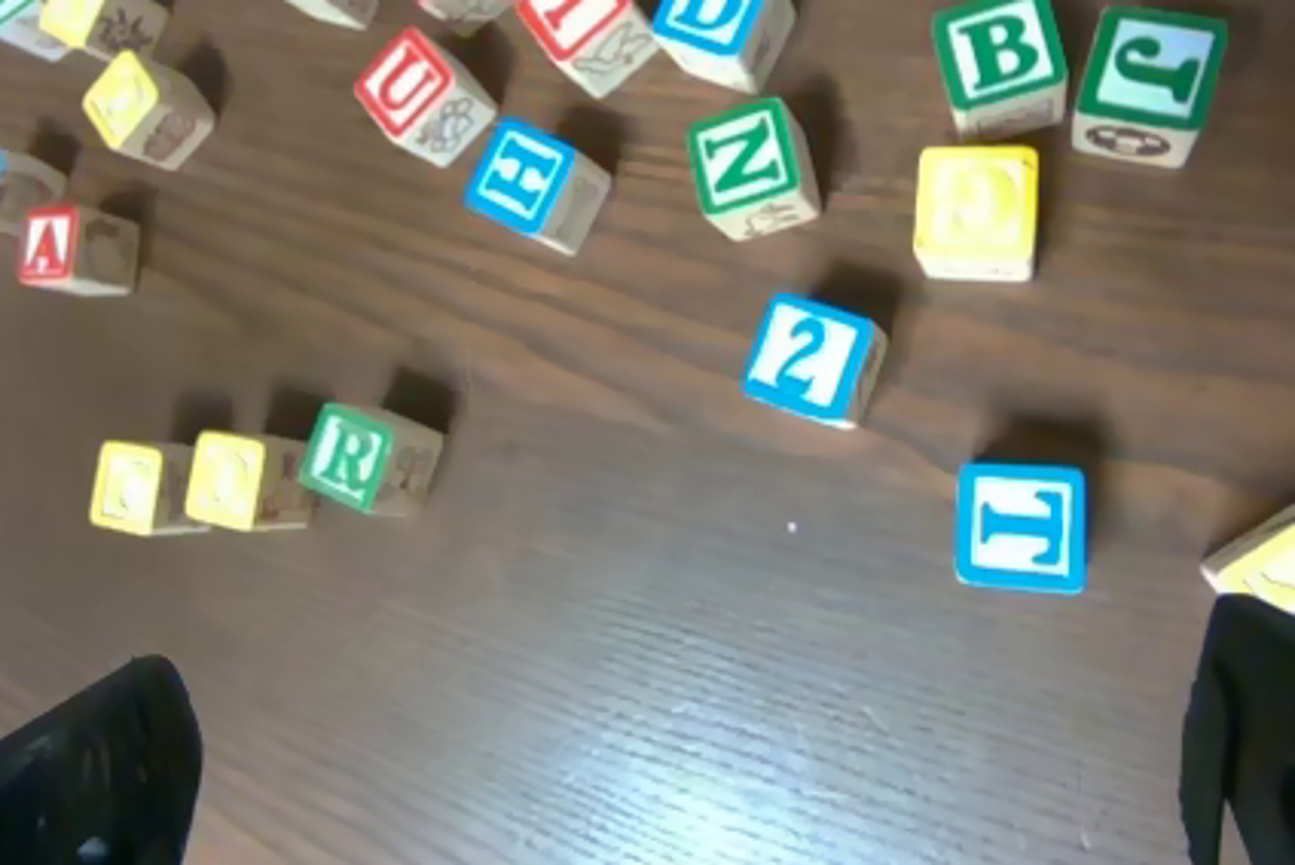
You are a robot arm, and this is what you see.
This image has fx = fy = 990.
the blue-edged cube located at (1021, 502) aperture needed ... 0.030 m.
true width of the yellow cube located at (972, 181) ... 0.029 m.
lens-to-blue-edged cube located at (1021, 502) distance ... 0.246 m.
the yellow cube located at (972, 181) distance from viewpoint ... 0.260 m.
